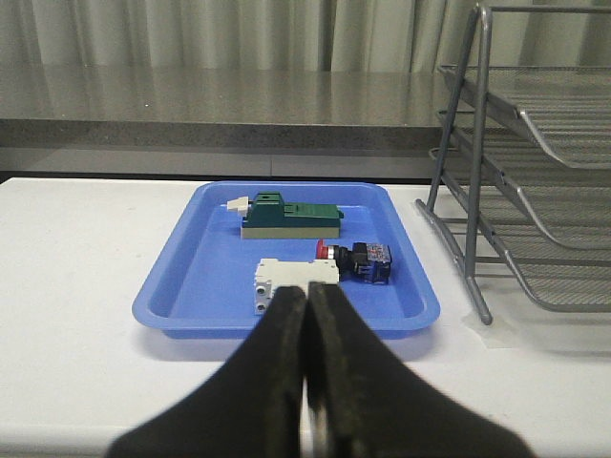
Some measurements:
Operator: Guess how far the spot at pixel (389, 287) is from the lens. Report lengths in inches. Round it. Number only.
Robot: 18
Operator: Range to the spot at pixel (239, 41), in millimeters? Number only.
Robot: 1193
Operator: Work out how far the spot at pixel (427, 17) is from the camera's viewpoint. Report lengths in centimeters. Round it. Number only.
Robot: 116
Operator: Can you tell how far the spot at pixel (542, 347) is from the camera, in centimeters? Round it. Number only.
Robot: 40
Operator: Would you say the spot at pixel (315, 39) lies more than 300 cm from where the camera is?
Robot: no
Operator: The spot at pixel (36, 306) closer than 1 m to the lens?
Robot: yes
